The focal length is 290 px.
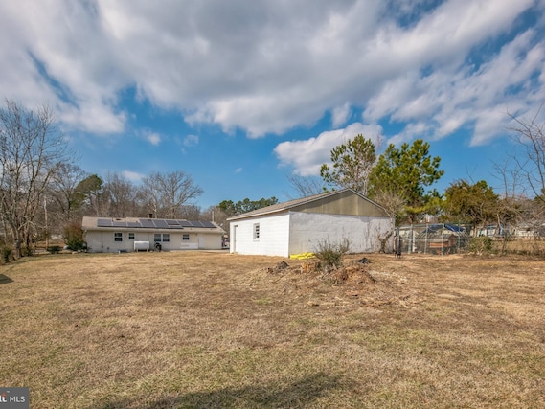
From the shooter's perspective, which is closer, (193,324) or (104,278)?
(193,324)

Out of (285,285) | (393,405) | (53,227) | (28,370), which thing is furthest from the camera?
(53,227)

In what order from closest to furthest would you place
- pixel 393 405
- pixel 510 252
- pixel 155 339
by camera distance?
pixel 393 405, pixel 155 339, pixel 510 252

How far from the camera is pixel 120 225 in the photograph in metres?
25.3

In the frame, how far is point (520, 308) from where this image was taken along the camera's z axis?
5.07m

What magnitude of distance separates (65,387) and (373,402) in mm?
2653

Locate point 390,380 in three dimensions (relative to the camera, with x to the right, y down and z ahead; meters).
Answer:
(1.09, 1.63, 2.69)

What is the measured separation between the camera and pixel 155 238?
88.3ft

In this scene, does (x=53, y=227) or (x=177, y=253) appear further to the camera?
(x=53, y=227)

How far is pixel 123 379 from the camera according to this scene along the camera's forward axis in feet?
8.85

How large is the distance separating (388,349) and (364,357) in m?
0.42

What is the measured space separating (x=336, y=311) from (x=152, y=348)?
294cm

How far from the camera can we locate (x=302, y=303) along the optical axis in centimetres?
553

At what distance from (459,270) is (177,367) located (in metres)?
9.96

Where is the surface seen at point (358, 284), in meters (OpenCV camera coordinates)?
(1.89, 1.74, 6.39)

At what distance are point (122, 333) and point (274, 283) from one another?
12.8 ft

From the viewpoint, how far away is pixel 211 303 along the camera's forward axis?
18.4 feet

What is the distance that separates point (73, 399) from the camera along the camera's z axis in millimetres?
2375

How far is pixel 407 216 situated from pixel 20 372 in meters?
22.4

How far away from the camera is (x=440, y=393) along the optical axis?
2.49 metres

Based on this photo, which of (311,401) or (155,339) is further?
(155,339)

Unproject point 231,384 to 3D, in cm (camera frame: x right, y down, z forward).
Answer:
(-37, 163, 262)

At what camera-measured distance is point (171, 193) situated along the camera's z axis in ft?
141
